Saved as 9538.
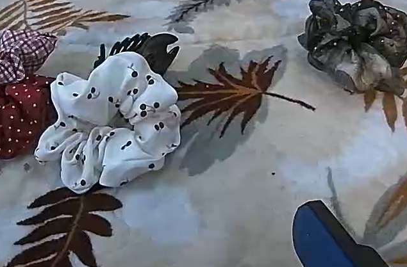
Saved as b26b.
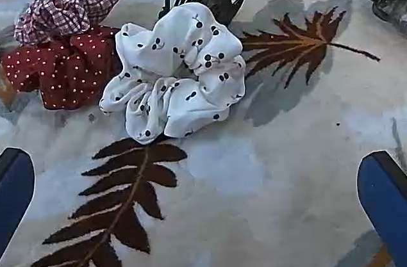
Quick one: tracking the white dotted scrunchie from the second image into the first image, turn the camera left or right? left
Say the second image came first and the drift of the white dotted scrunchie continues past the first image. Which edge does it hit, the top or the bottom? the bottom
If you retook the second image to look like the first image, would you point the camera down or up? up
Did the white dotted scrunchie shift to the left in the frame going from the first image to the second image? no
